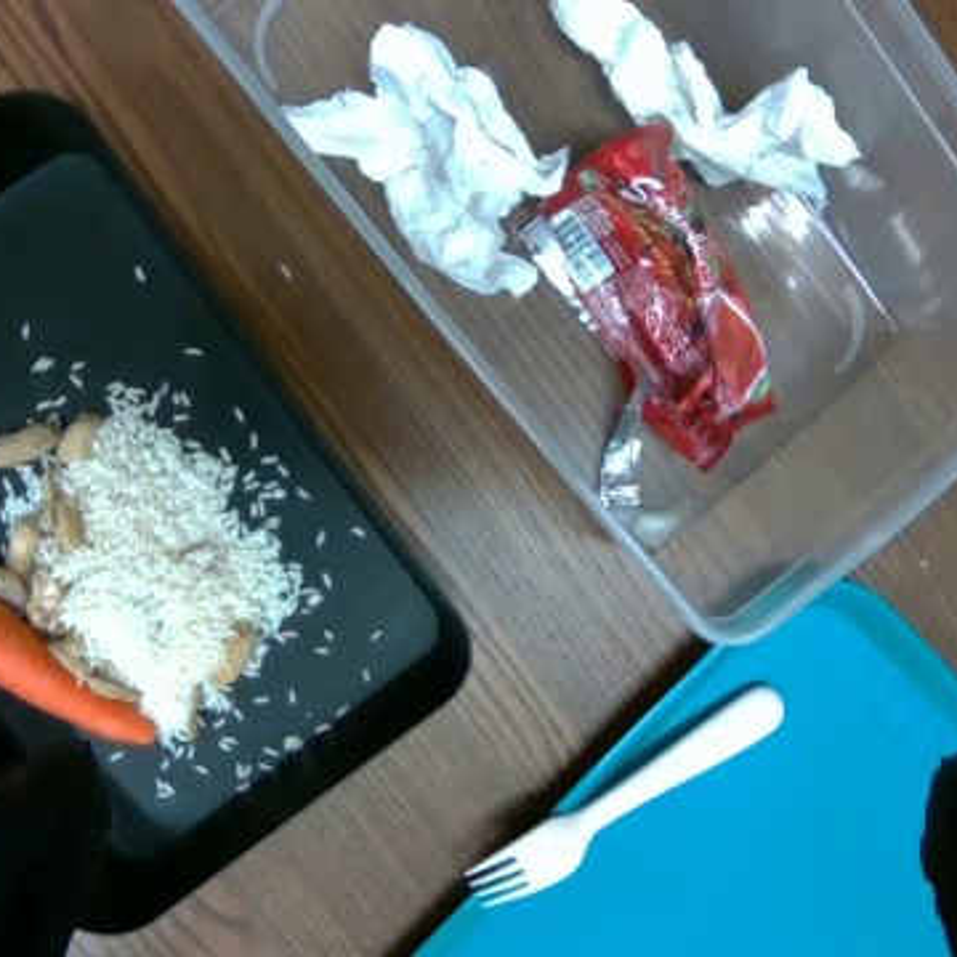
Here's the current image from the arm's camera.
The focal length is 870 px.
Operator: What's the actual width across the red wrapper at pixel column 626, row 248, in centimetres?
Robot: About 6.4cm across.
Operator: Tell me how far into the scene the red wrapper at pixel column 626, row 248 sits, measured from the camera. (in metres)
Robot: The red wrapper at pixel column 626, row 248 sits about 0.347m away.
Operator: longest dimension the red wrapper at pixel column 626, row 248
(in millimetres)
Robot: Probably 122mm.
